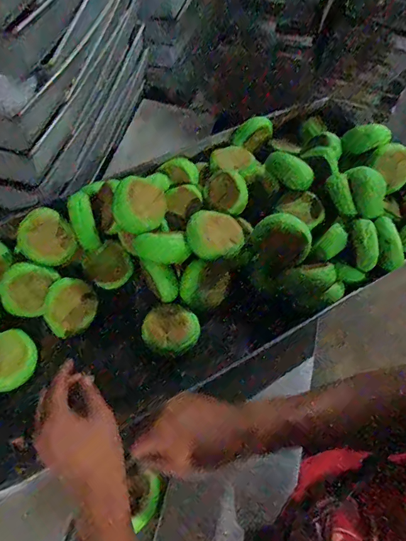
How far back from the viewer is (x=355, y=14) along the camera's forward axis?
0.479m

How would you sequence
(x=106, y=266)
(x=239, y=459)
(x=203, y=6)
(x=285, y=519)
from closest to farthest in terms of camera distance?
(x=285, y=519) < (x=239, y=459) < (x=106, y=266) < (x=203, y=6)

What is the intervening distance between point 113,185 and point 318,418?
18.32 inches

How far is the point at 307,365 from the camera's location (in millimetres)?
571

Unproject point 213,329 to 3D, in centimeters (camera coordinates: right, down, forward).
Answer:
(1.6, 8.9, 58.8)

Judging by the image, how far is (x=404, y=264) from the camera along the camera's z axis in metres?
0.584

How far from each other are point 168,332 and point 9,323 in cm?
23.3

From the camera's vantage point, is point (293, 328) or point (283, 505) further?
point (293, 328)

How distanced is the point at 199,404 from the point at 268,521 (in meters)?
0.168

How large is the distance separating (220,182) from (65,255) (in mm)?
282

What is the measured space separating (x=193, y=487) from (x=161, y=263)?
0.310 meters

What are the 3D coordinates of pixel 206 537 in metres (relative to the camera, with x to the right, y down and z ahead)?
(0.004, 0.338, 0.489)

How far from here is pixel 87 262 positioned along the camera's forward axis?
0.593m

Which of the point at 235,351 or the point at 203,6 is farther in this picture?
the point at 203,6

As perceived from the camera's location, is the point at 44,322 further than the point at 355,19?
Yes

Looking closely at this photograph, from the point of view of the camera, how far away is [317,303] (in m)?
0.574

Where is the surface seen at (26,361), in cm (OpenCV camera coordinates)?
(-25.5, 13.2, 55.5)

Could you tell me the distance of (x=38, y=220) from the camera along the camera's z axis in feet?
1.905

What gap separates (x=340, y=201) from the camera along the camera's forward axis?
0.601 metres

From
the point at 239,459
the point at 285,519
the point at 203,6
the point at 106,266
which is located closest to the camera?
the point at 285,519

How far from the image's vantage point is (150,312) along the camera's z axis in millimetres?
577

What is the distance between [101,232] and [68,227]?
5.0cm

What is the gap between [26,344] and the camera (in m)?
0.561
